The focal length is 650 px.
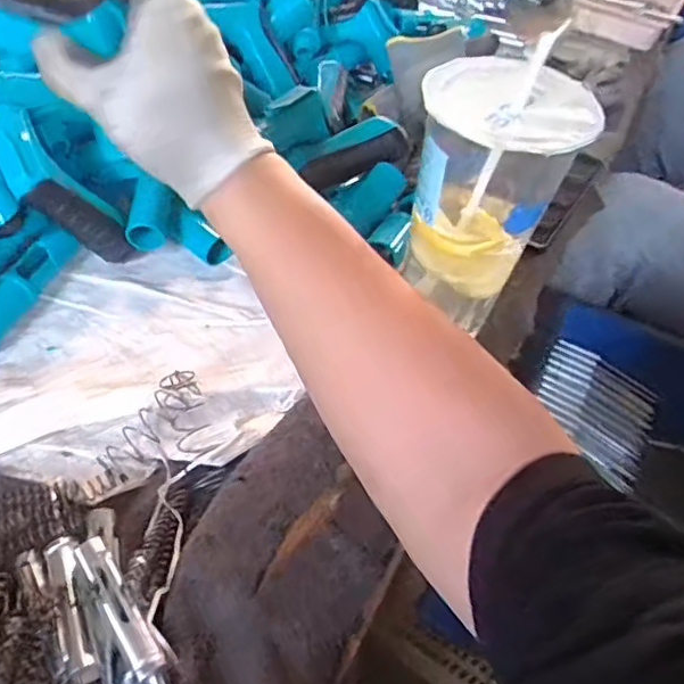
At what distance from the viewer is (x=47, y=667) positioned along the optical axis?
307 mm

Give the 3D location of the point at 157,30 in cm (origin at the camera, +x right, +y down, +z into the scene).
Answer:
(-8.5, -14.4, 29.0)

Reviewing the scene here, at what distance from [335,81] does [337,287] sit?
0.431 meters

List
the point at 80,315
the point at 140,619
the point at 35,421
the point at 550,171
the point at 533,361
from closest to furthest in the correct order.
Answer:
the point at 140,619 < the point at 550,171 < the point at 35,421 < the point at 80,315 < the point at 533,361

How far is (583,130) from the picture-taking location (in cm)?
33.0

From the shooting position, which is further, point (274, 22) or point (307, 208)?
point (274, 22)

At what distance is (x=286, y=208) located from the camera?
31.6 centimetres

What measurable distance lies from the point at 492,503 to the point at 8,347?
1.154ft

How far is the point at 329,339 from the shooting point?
1.110 feet

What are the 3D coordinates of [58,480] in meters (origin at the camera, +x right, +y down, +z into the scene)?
(-0.171, 0.084, 0.378)

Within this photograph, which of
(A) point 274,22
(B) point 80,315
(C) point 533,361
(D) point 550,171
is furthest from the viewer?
(C) point 533,361

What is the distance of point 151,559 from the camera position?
344 millimetres

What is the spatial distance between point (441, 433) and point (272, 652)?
135mm

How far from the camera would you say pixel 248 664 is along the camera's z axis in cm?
31.5

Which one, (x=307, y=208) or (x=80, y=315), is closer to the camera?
(x=307, y=208)

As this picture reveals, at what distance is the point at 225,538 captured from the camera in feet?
1.128

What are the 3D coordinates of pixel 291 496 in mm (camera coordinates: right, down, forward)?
(-29, 87, 368)

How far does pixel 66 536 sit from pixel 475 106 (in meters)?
0.320

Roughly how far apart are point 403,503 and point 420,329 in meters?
0.092

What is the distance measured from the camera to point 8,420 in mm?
408

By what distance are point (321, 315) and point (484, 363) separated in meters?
0.084

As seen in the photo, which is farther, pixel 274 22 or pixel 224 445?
pixel 274 22

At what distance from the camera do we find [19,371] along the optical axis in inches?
17.20
